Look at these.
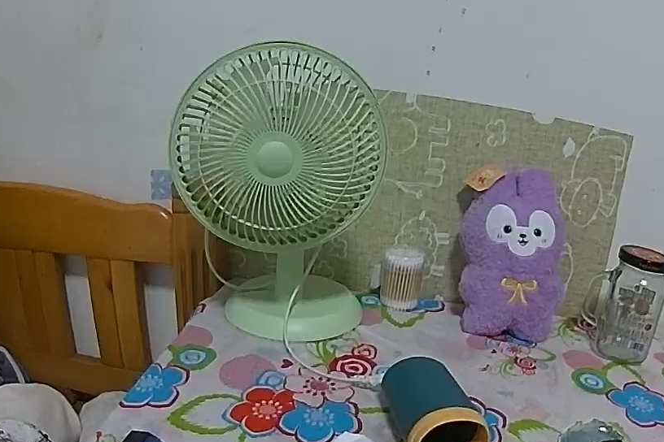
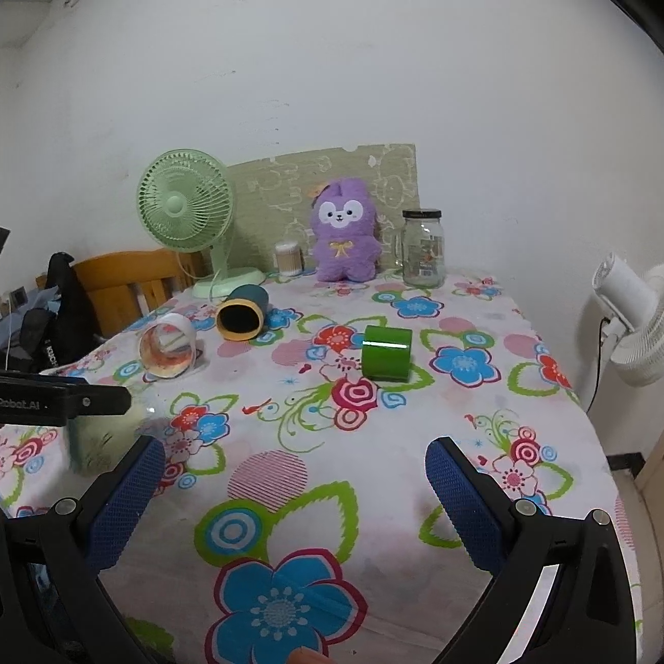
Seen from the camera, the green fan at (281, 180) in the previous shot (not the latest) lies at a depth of 18.1 in.
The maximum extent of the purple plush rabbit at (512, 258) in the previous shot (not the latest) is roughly 8.6 in.
